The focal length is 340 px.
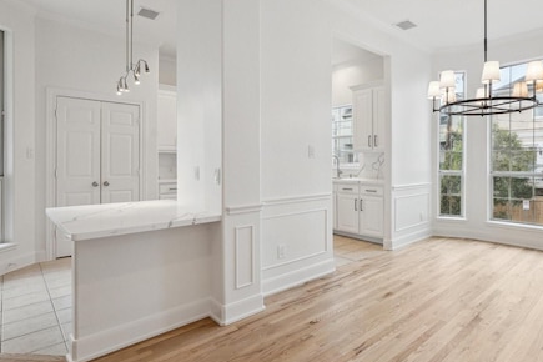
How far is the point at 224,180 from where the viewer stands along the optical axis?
9.12 feet

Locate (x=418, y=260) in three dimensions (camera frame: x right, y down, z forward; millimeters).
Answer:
(1904, 1017, 4158)

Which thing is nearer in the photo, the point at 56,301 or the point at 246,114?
the point at 246,114

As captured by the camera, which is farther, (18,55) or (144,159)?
(144,159)

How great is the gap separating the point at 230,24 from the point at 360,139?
3242mm

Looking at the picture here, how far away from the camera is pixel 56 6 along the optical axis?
176 inches

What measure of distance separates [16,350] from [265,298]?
1.78m

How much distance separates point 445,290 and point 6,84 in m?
5.38

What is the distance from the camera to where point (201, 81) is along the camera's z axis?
3.12 metres

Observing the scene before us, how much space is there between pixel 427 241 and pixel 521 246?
51.6 inches

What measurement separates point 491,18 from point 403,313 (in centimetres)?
392

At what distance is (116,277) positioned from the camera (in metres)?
2.55

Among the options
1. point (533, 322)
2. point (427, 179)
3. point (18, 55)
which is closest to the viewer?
point (533, 322)

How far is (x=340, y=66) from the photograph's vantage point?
6.25 meters

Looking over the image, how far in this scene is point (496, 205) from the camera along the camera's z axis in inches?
194

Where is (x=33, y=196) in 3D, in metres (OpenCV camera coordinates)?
(-2.88, 0.19, 4.68)

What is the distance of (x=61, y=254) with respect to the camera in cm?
492

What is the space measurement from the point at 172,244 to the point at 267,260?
0.97 m

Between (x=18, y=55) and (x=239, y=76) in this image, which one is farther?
(x=18, y=55)

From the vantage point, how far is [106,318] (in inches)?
99.0

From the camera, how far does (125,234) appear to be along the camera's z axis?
8.10ft

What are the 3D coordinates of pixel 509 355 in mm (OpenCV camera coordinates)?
(1579, 1153, 2062)

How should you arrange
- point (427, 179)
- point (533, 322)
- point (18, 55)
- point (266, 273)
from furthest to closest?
point (427, 179)
point (18, 55)
point (266, 273)
point (533, 322)
